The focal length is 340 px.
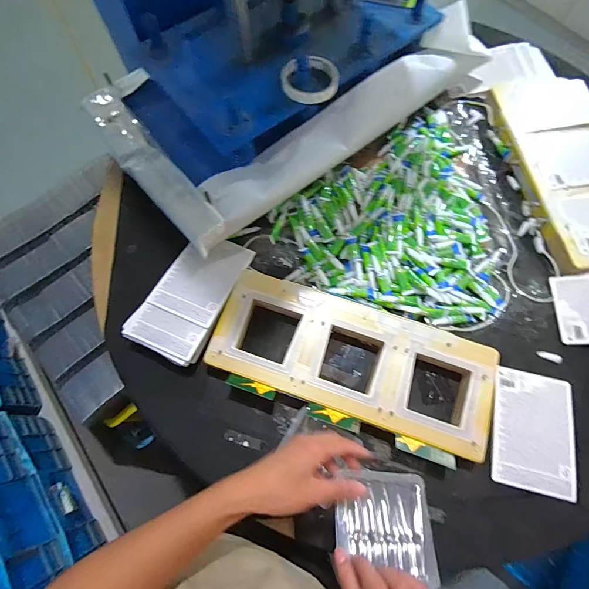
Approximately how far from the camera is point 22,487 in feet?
1.740

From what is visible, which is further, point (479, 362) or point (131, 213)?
point (131, 213)

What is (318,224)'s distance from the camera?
0.630m

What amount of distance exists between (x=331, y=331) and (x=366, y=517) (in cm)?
25.0

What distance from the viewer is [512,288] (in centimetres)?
59.7

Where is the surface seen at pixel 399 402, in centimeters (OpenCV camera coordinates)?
(15.4, 15.8, 50.2)

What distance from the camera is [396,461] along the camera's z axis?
1.658ft

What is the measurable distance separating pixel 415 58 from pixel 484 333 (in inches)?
19.81

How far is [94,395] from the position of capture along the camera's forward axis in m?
0.653

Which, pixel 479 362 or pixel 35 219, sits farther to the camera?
pixel 35 219

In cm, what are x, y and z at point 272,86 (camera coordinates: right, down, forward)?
(-3.5, -33.5, 55.1)

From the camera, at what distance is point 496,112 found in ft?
2.295

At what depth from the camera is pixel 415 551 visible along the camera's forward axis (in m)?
0.368

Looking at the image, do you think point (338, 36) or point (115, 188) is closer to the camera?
point (338, 36)

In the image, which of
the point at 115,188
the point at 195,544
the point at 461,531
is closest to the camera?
the point at 195,544

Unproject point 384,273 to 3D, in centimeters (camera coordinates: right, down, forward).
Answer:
(15.4, -3.6, 58.4)

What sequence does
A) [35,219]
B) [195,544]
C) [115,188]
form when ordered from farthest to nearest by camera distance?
[35,219] > [115,188] > [195,544]

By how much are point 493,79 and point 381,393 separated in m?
0.728

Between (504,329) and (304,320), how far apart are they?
341 mm

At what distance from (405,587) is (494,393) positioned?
0.329m

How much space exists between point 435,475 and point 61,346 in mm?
725

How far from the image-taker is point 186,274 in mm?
585

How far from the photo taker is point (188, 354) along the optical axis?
52.0cm
